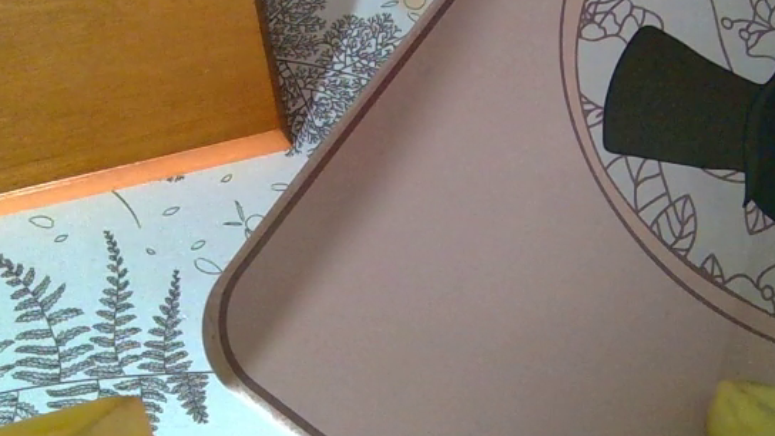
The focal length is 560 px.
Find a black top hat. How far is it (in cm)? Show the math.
Position in the image: (674, 109)
Opposite edges: (607, 91), (757, 127)
Size in pixels = √((757 − 607)² + (127 − 91)²) = 154 px
Real size ≈ 3.1 cm
Depth = focal length × real size ÷ size in pixels = 560 × 3.1 ÷ 154 = 11.3 cm
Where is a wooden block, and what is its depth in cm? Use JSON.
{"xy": [123, 71], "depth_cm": 18.2}
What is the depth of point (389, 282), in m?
0.10
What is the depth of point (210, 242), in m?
0.19
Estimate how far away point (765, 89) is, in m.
0.11
